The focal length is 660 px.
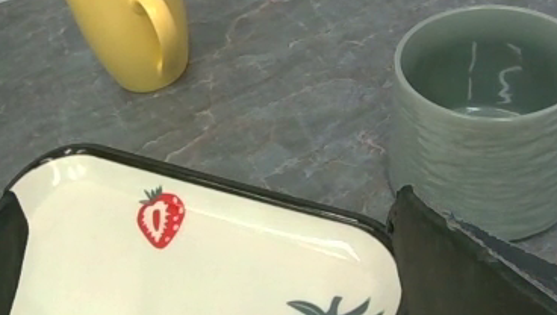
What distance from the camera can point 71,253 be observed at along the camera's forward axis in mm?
385

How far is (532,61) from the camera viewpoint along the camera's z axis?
0.348m

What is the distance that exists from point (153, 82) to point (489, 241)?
1.281ft

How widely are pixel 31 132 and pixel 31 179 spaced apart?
72 mm

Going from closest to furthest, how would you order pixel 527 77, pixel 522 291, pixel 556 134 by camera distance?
pixel 522 291 → pixel 556 134 → pixel 527 77

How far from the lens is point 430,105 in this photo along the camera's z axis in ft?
1.019

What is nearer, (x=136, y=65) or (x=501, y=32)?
(x=501, y=32)

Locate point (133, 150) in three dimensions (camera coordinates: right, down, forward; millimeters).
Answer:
(-101, -5, 444)

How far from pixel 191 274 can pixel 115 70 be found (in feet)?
0.598

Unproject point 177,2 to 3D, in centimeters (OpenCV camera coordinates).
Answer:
(-7.1, -10.8, 44.6)

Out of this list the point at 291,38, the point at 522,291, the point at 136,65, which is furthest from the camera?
the point at 291,38

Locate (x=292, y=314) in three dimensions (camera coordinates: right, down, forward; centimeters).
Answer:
(0.6, 7.9, 33.8)

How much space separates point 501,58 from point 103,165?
249mm

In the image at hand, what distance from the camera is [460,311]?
11.4 centimetres

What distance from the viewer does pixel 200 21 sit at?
540mm

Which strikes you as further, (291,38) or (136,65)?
(291,38)

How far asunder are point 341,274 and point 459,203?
7.0 centimetres

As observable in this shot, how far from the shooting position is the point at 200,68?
0.497 meters

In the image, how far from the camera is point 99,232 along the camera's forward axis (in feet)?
1.291

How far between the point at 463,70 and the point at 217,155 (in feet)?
0.531

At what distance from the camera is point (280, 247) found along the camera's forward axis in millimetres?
367

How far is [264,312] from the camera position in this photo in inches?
13.43

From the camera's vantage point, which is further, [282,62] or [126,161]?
[282,62]
